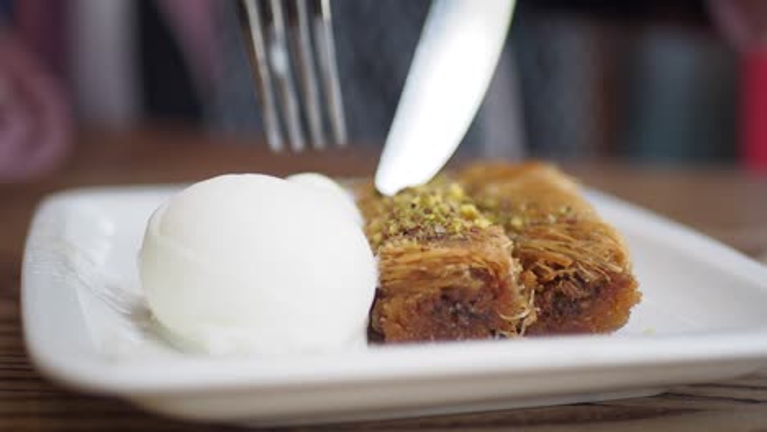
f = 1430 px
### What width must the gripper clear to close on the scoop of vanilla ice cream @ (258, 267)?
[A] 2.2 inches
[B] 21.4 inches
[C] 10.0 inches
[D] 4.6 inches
[A] 2.2 inches

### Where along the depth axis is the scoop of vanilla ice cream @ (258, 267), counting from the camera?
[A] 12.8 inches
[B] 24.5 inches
[A] 12.8 inches

